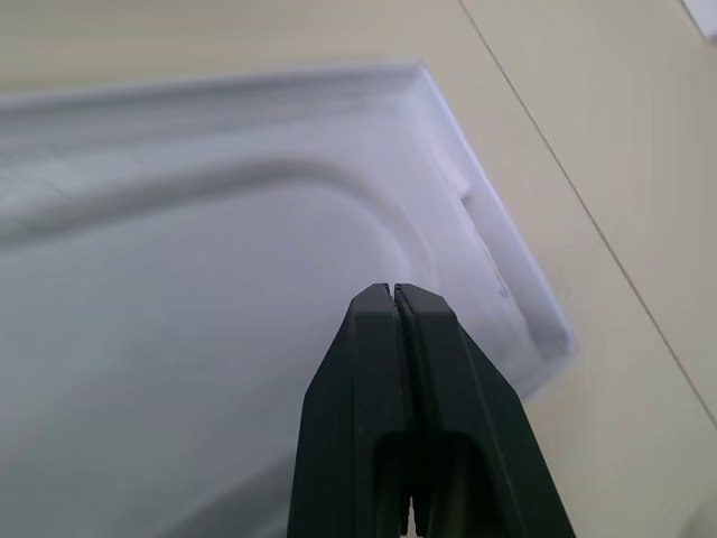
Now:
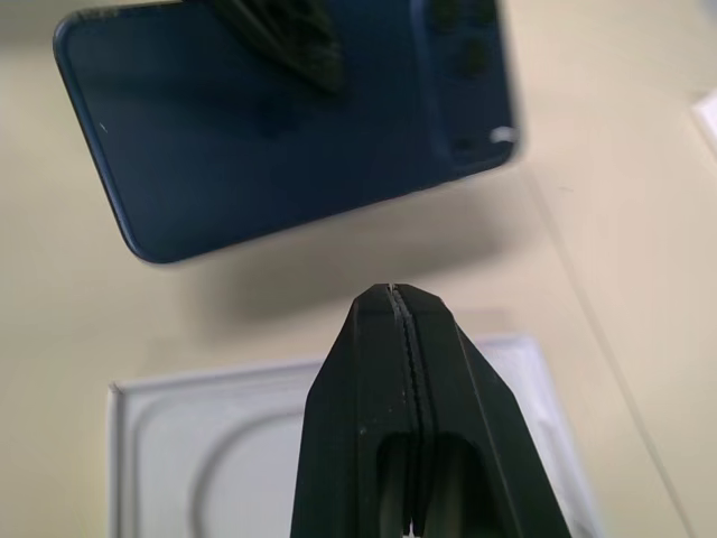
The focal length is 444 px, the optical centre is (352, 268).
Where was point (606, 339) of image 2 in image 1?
[520, 98]
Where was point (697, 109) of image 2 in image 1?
out of view
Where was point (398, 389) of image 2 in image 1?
on the gripper
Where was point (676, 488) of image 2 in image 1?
[618, 261]
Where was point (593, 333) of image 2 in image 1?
[503, 91]
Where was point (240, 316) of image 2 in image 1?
out of view
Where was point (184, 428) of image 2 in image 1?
out of view
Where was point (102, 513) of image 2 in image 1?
out of view
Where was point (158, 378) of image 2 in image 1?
out of view
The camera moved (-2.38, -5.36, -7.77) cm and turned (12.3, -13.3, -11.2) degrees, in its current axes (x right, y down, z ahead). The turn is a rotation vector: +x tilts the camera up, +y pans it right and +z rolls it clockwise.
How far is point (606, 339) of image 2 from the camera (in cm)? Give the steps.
Match in image 1: (520, 98)
Lens distortion: small
Without the rotation = (520, 98) rotated by (-12.3, 13.3, 11.2) degrees = (663, 234)
Shift in y = 234 - 339 = -105 px
Pixels from centre = 234 - 268 = -34 px
Depth = (focal length × move down - pixels from centre × move ahead) / shift = (444 × (-5.36) - (-34) × (-7.77)) / (-105) = (-2379.84 - 264.18) / (-105) = -2644.02 / (-105) = 25.2 cm
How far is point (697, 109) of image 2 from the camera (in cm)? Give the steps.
Match in image 1: out of view, so can't triangulate
Estimated depth ≈ 39.2 cm
